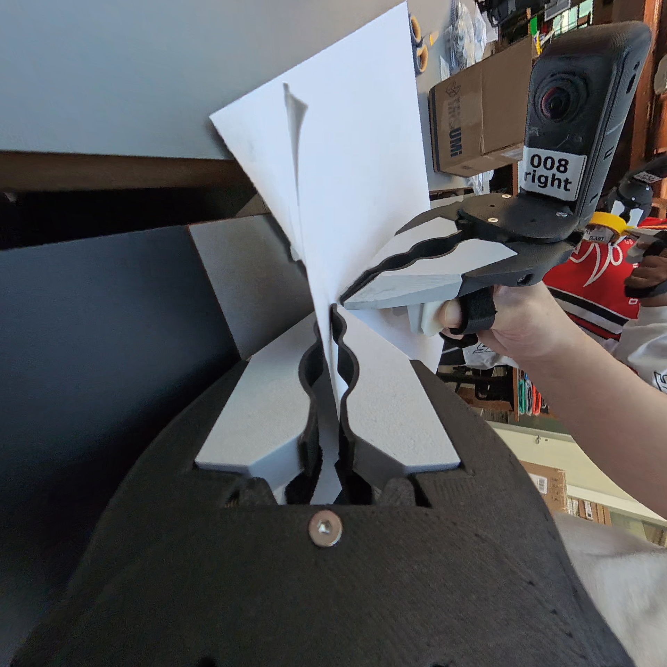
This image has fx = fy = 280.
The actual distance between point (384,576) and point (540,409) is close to 332 centimeters.
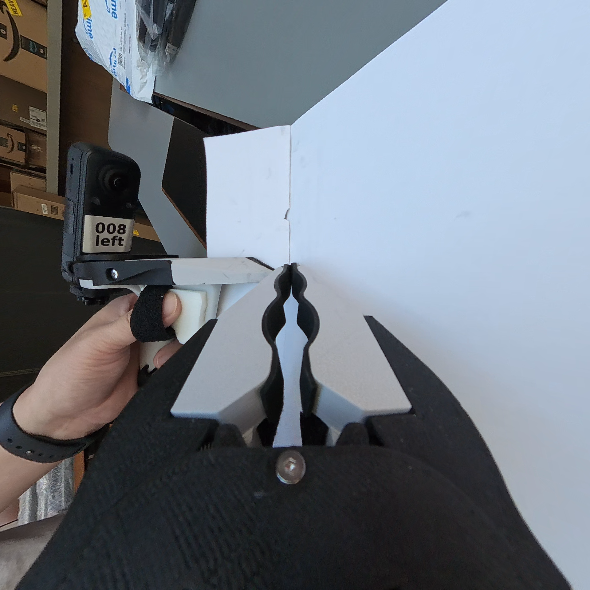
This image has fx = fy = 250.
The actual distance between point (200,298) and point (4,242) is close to 304 centimeters.
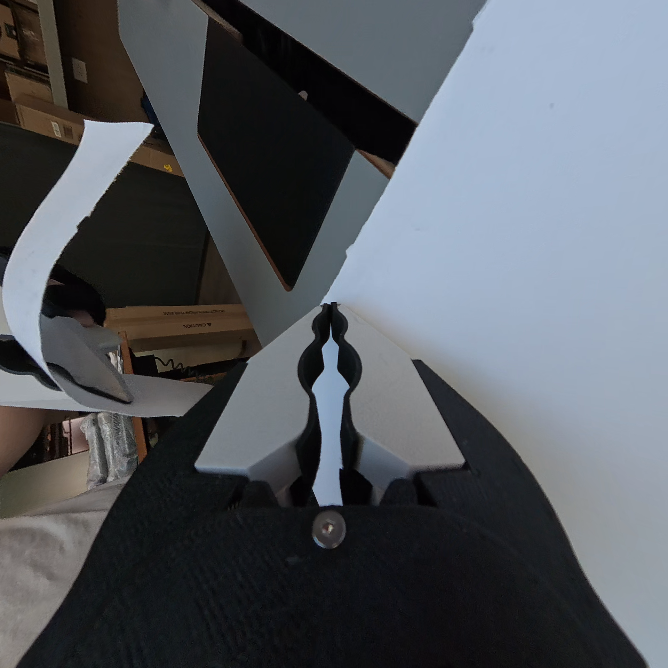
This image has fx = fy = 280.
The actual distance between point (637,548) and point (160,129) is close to 264 centimeters.
